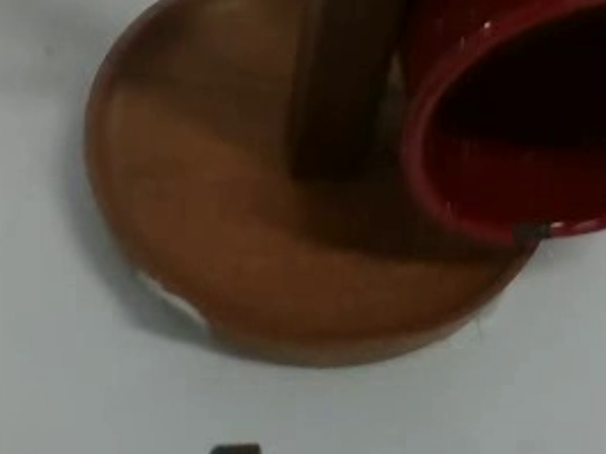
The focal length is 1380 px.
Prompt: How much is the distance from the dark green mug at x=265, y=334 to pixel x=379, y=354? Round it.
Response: no dark green mug in this image

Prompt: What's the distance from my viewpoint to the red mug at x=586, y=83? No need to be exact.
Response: 436 mm

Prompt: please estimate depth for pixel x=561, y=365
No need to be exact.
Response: 436 mm

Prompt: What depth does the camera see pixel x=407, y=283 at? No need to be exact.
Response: 424 mm

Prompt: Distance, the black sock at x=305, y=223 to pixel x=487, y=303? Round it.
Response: black sock not visible

